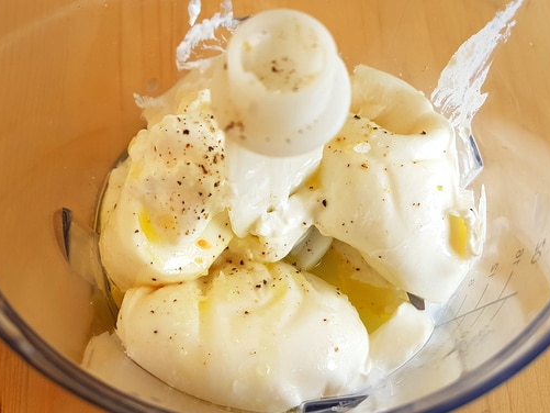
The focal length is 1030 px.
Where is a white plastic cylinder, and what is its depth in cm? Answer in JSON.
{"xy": [281, 85], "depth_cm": 29.2}
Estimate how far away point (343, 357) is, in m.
0.337
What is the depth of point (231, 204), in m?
0.349
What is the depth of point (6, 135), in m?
0.357
